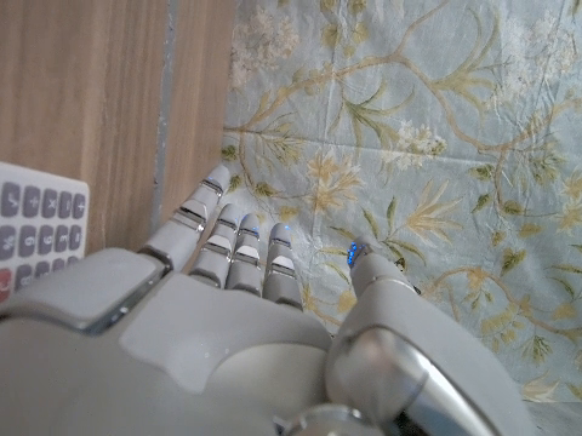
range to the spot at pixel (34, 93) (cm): 8.7
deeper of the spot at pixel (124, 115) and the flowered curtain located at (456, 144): flowered curtain located at (456, 144)
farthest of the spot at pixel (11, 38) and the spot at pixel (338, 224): spot at pixel (338, 224)
